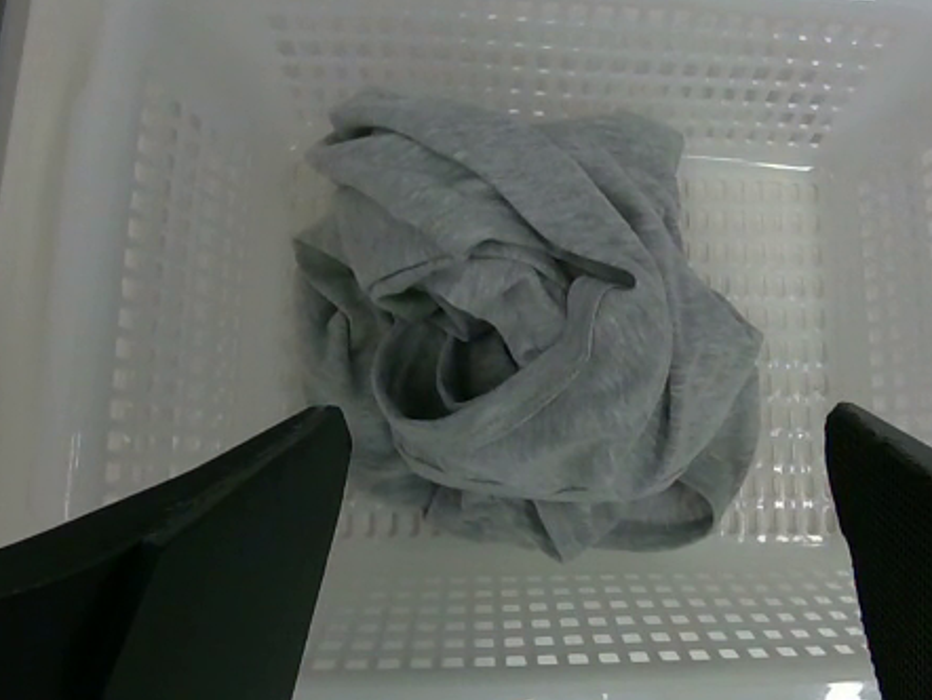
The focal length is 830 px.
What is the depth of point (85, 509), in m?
0.260
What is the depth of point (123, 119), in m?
0.280
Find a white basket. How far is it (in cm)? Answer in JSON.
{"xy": [869, 186], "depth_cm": 38.4}
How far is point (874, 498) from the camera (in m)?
0.125
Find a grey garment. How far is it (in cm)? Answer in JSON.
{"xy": [532, 365], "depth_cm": 26.5}
